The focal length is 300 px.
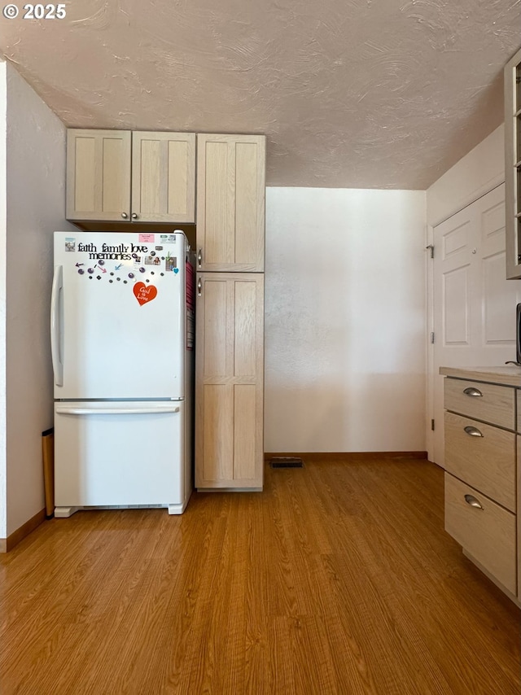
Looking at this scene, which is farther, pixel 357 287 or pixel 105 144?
pixel 357 287

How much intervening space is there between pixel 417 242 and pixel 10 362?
9.77 feet

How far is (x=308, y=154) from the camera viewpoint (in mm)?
2084

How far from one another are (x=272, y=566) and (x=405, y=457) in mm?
1758

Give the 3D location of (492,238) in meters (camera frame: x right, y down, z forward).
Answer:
(1.45, -0.68, 1.85)

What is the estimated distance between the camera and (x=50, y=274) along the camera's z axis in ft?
5.59

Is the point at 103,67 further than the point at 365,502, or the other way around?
the point at 365,502

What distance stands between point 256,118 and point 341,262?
1.26 m

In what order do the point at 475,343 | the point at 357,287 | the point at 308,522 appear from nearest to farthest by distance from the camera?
1. the point at 308,522
2. the point at 475,343
3. the point at 357,287

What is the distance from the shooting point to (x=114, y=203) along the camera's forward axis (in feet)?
6.10

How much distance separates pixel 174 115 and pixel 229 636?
8.05 feet

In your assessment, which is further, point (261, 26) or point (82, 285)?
point (82, 285)

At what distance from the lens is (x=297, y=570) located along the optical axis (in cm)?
125

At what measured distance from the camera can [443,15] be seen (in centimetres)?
118

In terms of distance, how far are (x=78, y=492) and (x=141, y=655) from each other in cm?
100

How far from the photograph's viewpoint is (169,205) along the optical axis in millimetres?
1872

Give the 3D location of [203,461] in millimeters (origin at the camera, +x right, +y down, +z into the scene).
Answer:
(-358, 724, 1875)

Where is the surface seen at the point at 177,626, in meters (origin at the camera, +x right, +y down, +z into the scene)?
(-0.28, 0.94, 1.00)

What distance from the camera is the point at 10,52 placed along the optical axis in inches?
53.2

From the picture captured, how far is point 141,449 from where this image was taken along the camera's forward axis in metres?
1.66

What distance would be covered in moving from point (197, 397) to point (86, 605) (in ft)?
3.37

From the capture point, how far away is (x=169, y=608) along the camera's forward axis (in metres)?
1.07

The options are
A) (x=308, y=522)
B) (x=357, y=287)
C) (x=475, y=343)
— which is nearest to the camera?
(x=308, y=522)
